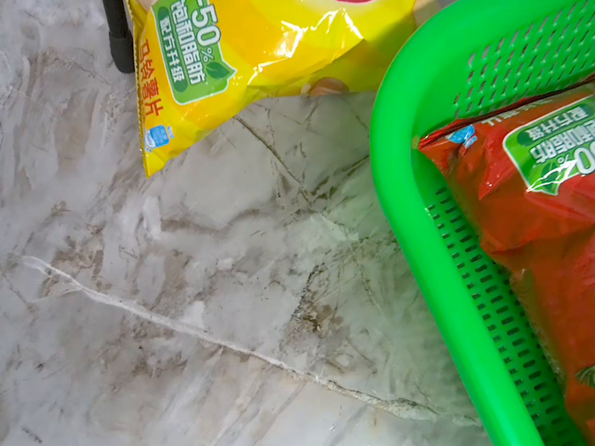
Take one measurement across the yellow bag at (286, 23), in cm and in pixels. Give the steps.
True size: about 17.1 cm
Edge pixels: (134, 47), (437, 1)
Apparent size = sqrt((437 - 134)^2 + (47 - 1)^2) = 306 px
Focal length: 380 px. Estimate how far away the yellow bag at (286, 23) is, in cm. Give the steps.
Distance = focal length * true size / apparent size = 380 * 17.1 / 306 = 21.2 cm
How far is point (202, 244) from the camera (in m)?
0.260
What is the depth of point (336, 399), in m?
0.238
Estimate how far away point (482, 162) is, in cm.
19.0
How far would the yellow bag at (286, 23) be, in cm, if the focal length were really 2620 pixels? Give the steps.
Distance = focal length * true size / apparent size = 2620 * 17.1 / 306 = 146.4 cm
